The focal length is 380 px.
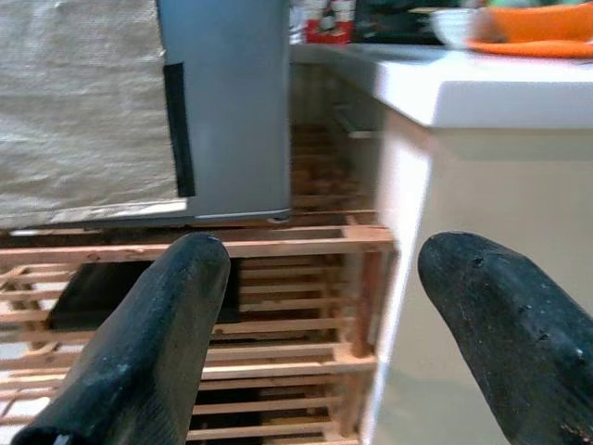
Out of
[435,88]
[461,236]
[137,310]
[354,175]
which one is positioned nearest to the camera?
[137,310]

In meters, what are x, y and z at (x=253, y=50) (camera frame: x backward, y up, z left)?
(-0.305, 0.136, 0.035)

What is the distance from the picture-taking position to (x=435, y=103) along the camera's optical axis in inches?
10.45

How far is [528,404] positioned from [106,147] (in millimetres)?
342

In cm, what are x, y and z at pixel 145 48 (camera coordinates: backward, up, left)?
(-29.2, 13.1, 11.7)

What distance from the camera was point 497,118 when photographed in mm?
274

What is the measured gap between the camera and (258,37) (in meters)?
0.30

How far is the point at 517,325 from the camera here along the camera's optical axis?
0.07 metres

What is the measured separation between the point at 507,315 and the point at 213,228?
33.9cm

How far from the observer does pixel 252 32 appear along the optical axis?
29.9 centimetres

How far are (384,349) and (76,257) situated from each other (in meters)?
0.35

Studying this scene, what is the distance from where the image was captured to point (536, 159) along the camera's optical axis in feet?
1.00

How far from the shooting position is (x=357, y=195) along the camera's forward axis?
0.51 m

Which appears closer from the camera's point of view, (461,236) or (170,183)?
(461,236)

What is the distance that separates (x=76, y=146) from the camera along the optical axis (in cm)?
32.0

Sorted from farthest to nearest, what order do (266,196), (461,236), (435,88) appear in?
(266,196), (435,88), (461,236)

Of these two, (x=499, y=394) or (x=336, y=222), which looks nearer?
(x=499, y=394)

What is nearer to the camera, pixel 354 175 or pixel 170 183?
pixel 170 183

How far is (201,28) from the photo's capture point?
0.29 metres

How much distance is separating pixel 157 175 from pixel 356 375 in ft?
1.18

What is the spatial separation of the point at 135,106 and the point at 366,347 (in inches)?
14.58

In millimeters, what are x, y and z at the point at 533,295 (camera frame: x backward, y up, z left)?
(-66, -14, -42)

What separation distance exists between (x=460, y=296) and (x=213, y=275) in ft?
0.19
